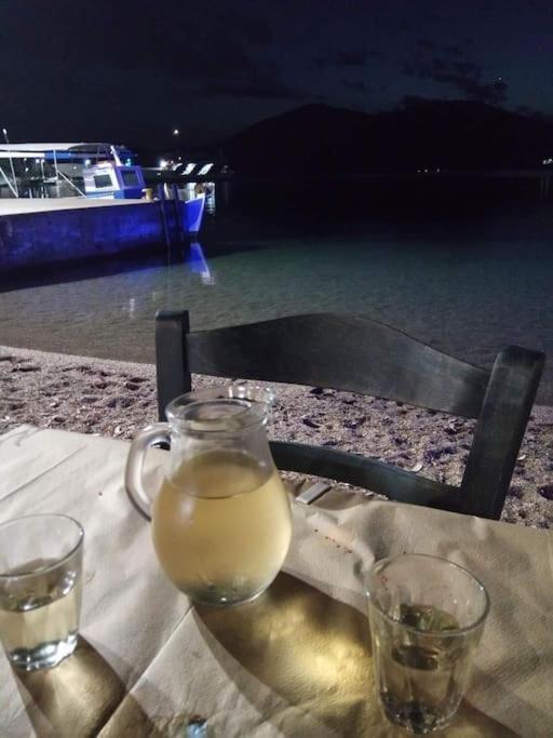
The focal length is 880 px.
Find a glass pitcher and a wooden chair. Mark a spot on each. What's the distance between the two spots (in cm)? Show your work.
Glass pitcher: pixel (216, 495), depth ≈ 63.5 cm
Wooden chair: pixel (376, 376), depth ≈ 95.9 cm
Offset across the image ≈ 17.3 cm
Depth offset = 95.9 - 63.5 = 32.4 cm
Straight-line distance = sqrt(offset across the image^2 + depth offset^2) = sqrt(17.3^2 + 32.4^2) = 36.7 cm
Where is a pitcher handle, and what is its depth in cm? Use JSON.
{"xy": [138, 465], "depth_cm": 68.8}
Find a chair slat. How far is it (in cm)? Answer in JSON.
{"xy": [340, 361], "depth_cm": 98.2}
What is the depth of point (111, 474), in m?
0.842
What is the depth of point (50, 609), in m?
0.626
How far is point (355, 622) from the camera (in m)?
0.652
